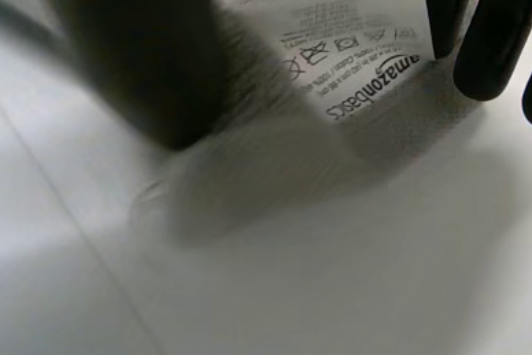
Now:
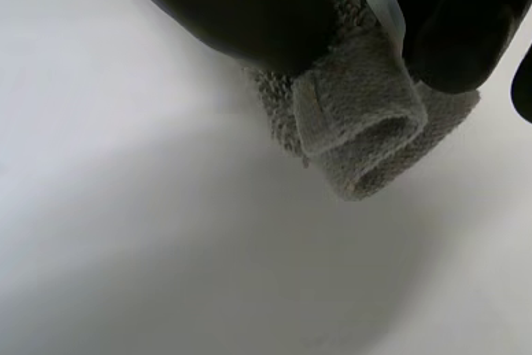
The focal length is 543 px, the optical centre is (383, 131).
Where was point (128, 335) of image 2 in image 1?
out of view
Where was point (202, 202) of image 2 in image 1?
out of view
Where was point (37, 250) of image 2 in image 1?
out of view
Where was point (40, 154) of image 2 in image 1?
out of view
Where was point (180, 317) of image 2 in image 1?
out of view
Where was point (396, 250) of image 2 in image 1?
out of view
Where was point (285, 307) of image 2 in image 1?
out of view
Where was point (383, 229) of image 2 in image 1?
out of view
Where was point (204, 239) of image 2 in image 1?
out of view
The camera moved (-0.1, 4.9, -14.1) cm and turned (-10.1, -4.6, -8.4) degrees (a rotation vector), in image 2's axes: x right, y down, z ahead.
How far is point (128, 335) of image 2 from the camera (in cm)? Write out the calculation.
Same point in image 1: out of view, so can't triangulate
Depth: about 13.5 cm
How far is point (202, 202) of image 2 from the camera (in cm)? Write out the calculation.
Same point in image 1: out of view, so can't triangulate
Depth: about 16.3 cm
